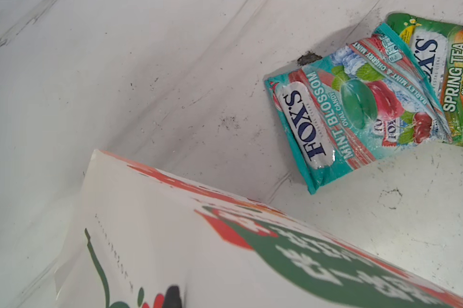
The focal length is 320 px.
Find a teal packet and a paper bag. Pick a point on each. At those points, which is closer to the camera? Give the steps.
Teal packet: pixel (358, 104), depth ≈ 33.7 cm
Paper bag: pixel (202, 288), depth ≈ 8.5 cm
Compare the depths: 8.5 < 33.7
Closer to the camera: paper bag
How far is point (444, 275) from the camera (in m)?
0.33
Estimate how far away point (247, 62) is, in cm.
41.0
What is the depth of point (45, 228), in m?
0.43
